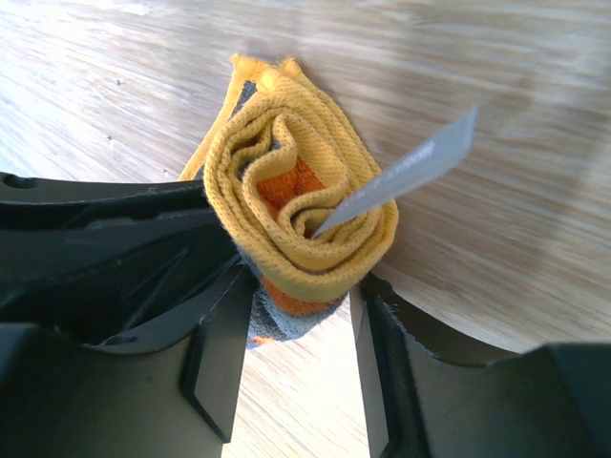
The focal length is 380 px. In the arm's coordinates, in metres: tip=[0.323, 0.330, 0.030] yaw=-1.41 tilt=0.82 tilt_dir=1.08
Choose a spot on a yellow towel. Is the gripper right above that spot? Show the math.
Yellow towel: pixel (281, 155)
Spot straight below the gripper: (299, 273)
Gap right in the picture ≈ 0.004 m
Gap up in the picture ≈ 0.051 m
Picture right, in the arm's axes = (cos(yaw), sin(yaw)) = (cos(-1.41), sin(-1.41)) = (0.160, -0.987)
Picture up, in the arm's axes = (-sin(yaw), cos(yaw)) = (0.987, 0.160)
Move = gap right × picture right + gap up × picture up = 0.004 × (0.160, -0.987) + 0.051 × (0.987, 0.160) = (0.051, 0.004) m
Goal = tip + move = (0.323, 0.330) + (0.051, 0.004) = (0.374, 0.334) m
Distance to move = √(0.051² + 0.004²) = 0.051 m
Lined up (within 0.02 m)? 0.051 ≥ 0.02, so no
